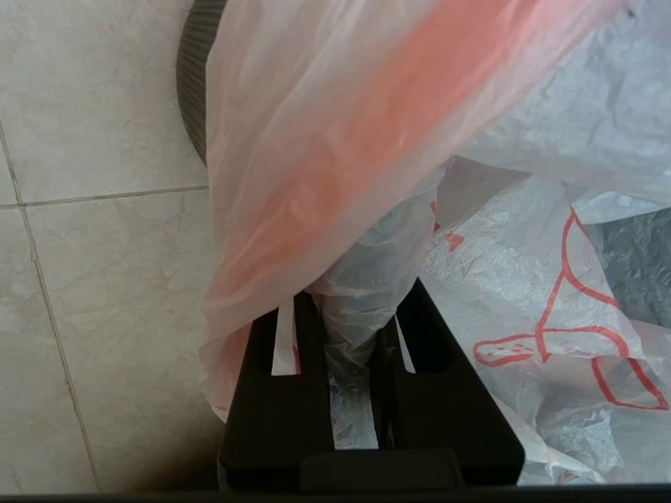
Let me know the depth of point (177, 187). Report lengths in meters.
Answer: Approximately 0.362m.
Can you tell if point (78, 367) is closer to the camera than point (29, 131)? (Y/N)
Answer: N.
which is nearer, point (45, 356) or point (110, 32)
Answer: Point (110, 32).
How distant is point (78, 367) from point (45, 356), in meters?
Answer: Approximately 0.030m.
depth of point (146, 166)
Report lengths in meters.
Answer: Approximately 0.343m.
what is distance of point (179, 89) to the camera
Report lengths in meters.
Answer: Approximately 0.328m.
Please determine how far apart point (177, 187) and point (179, 89) are. Report lengths in meters.
Answer: Approximately 0.077m.
Distance, point (29, 131) to point (110, 32), in meters?
Answer: Approximately 0.089m.
